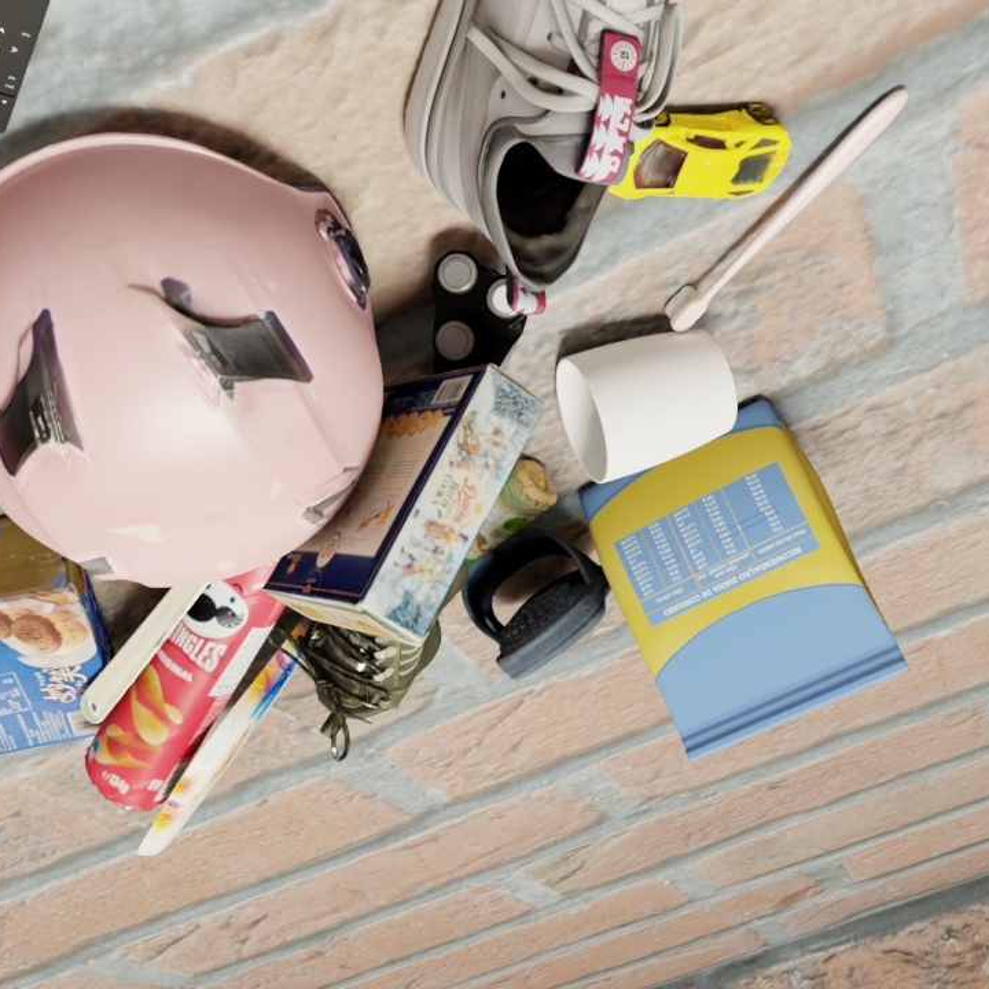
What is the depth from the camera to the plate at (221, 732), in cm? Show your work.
Edge pixels: (305, 624), (144, 856)
Physical size across the line of sight ≈ 21.5 cm
Size in pixels = √((305 - 144)² + (856 - 624)²) = 282 px
Focal length ≈ 1260 px
Distance from the camera = focal length · physical size / size in pixels = 1260 · 21.5 / 282 = 96.1 cm
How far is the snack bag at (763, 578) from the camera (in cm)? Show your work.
Edge pixels: (681, 455), (799, 715)
Physical size across the line of sight ≈ 19.7 cm
Size in pixels = √((799 - 681)² + (715 - 455)²) = 286 px
Distance from the camera = focal length · physical size / size in pixels = 1260 · 19.7 / 286 = 86.8 cm
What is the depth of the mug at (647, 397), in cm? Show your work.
Edge pixels: (563, 426), (732, 372)
Physical size across the line of sight ≈ 11.2 cm
Size in pixels = √((732 - 563)² + (426 - 372)²) = 177 px
Distance from the camera = focal length · physical size / size in pixels = 1260 · 11.2 / 177 = 79.7 cm
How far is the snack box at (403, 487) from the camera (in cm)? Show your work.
Edge pixels: (489, 364), (335, 626)
Physical size across the line of sight ≈ 16.6 cm
Size in pixels = √((489 - 335)² + (626 - 364)²) = 304 px
Distance from the camera = focal length · physical size / size in pixels = 1260 · 16.6 / 304 = 68.8 cm
